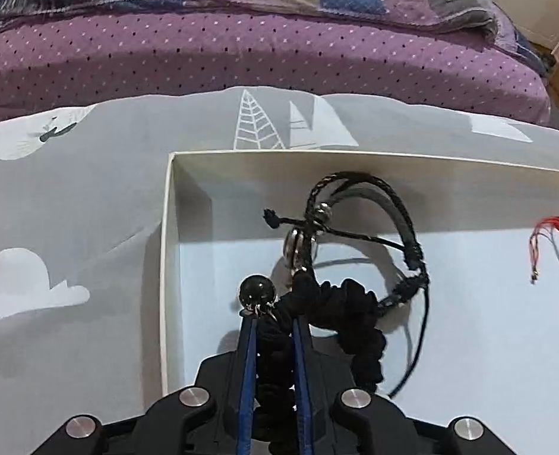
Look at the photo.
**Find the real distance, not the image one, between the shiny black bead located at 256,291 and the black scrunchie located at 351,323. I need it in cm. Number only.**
3.8

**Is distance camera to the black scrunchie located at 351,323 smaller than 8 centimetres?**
no

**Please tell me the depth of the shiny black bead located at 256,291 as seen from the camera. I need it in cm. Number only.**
14.1

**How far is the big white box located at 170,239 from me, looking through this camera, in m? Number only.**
0.133

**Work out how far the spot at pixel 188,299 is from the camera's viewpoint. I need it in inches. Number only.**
5.8

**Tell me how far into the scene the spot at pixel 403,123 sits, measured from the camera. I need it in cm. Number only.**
22.3

